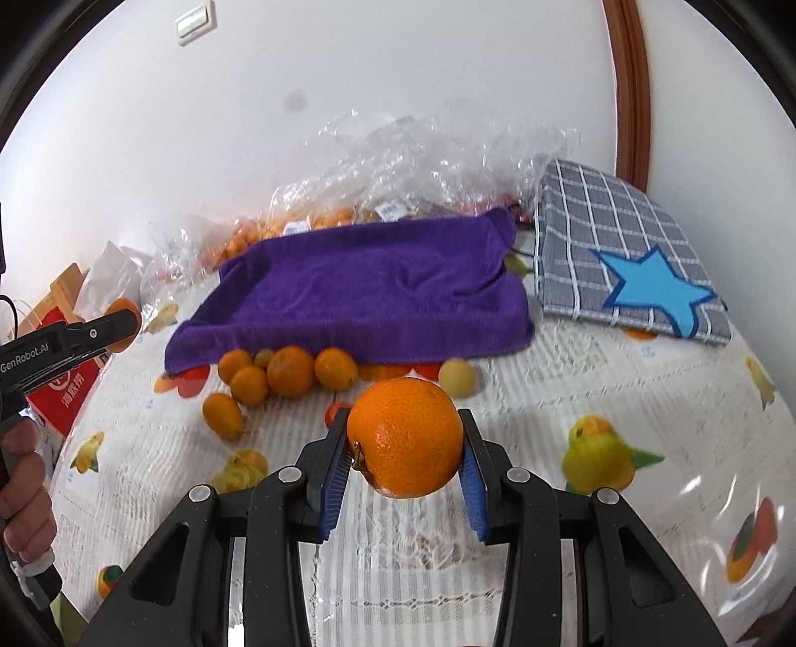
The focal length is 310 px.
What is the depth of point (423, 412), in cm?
9.1
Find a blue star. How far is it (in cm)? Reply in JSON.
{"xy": [647, 279], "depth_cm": 25.1}
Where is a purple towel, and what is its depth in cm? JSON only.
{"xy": [404, 290], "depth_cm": 30.5}
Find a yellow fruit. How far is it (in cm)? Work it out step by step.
Location: (336, 369)
Edge pixels: (315, 359), (355, 379)
Size in pixels = sqrt((355 - 315)**2 + (379 - 359)**2) = 45 px
Actual size ~ 3.5 cm
Depth = focal length * actual size / size in pixels = 310 * 3.5 / 45 = 24.1 cm
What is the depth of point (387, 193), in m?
0.422
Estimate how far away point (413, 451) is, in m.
0.086
